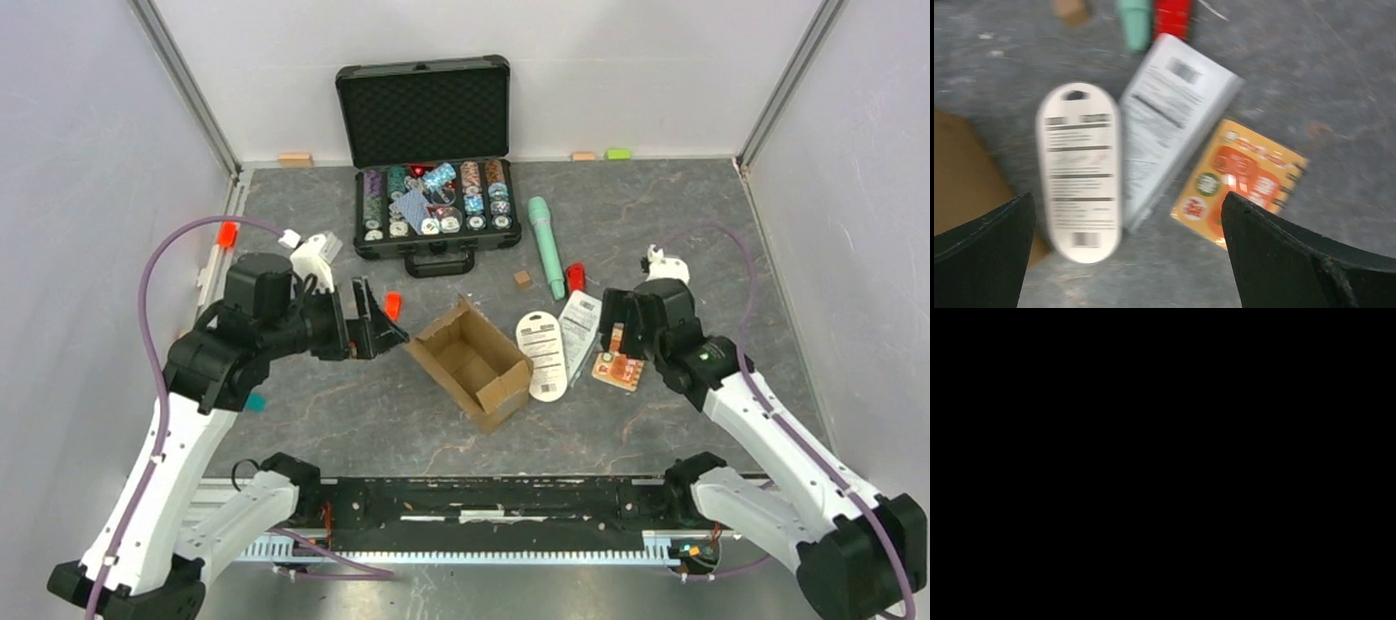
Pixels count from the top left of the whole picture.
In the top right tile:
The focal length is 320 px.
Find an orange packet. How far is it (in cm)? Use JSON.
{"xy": [1237, 177], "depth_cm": 28.7}
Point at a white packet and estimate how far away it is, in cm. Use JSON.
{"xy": [1167, 117], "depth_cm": 29.1}
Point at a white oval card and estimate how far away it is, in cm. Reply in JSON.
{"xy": [1080, 171], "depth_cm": 29.6}
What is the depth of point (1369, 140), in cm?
28.0
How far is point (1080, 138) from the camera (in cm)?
29.4
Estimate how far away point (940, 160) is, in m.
0.263
